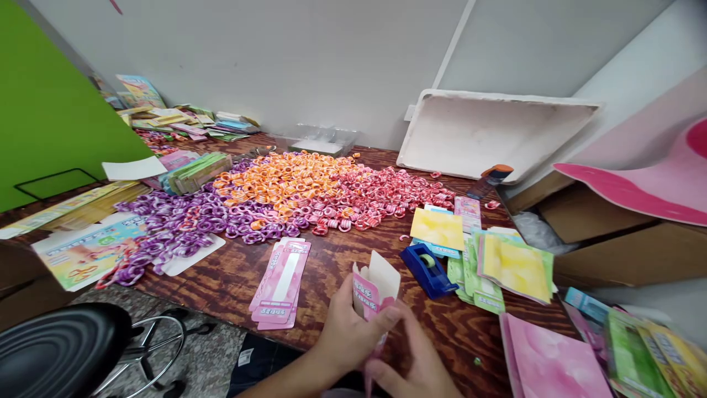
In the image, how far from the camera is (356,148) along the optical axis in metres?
1.147

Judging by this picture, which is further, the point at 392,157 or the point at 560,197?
the point at 392,157

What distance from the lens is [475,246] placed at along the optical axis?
1.707 ft

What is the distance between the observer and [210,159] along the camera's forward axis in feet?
2.221

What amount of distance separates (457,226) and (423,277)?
26.1 centimetres

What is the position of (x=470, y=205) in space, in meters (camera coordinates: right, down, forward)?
(0.518, 0.021, 0.727)

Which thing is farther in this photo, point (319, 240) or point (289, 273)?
point (319, 240)

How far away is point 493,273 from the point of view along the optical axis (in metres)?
0.435

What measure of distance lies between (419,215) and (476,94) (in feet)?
2.052

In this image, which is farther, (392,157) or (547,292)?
(392,157)

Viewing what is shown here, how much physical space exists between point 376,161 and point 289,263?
0.824 m

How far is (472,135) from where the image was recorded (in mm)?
871

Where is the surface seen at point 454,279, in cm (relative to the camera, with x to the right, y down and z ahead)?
(28.3, 26.7, 45.4)

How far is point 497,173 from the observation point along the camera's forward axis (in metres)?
0.677

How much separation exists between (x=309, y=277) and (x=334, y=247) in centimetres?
12.3

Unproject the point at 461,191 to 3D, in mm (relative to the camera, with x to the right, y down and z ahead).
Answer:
(549, -66, 827)

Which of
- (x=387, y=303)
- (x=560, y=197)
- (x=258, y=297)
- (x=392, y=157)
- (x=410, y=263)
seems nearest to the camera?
(x=387, y=303)

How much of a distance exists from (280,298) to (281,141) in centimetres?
100.5

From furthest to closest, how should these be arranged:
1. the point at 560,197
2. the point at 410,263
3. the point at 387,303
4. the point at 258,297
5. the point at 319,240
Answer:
the point at 560,197
the point at 319,240
the point at 410,263
the point at 258,297
the point at 387,303

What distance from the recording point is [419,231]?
1.801 ft

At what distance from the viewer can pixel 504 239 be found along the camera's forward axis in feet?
1.847

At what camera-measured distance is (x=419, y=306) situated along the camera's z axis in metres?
0.412

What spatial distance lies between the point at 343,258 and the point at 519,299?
470mm
